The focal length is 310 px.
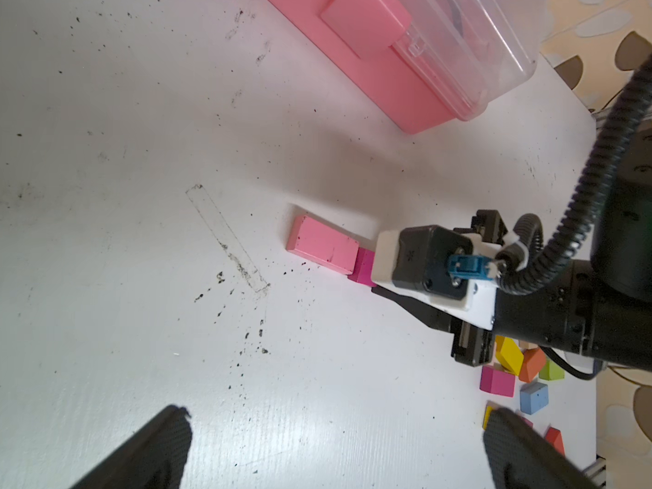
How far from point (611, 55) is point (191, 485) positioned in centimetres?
87.0

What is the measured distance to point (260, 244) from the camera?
0.238 m

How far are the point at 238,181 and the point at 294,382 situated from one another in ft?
0.500

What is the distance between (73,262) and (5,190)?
45 mm

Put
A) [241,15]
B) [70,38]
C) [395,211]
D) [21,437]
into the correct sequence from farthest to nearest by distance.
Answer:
1. [395,211]
2. [241,15]
3. [70,38]
4. [21,437]

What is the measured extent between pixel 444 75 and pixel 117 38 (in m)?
0.232

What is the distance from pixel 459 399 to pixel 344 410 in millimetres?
174

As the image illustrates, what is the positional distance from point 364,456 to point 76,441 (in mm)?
218

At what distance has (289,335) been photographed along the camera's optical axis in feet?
0.809

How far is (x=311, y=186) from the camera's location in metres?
0.266

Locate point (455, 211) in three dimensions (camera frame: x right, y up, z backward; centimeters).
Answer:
(16.3, 3.8, -37.7)

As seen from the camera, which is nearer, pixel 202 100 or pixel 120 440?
pixel 120 440

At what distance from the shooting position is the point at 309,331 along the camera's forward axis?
0.257 metres

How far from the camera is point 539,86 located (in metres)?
0.530

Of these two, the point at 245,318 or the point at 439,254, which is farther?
the point at 245,318

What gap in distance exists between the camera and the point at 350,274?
0.271m

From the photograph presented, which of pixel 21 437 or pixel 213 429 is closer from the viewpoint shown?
pixel 21 437

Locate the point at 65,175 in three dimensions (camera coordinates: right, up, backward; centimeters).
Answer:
(-14.5, 3.6, -18.0)

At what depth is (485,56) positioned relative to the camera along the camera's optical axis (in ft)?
0.755

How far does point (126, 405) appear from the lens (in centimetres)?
18.8

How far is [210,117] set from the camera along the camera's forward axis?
0.224 m

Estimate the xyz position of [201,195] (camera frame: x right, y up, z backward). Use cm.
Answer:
(-8.5, 3.1, -21.7)

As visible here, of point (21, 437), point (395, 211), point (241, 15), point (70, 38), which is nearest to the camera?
point (21, 437)
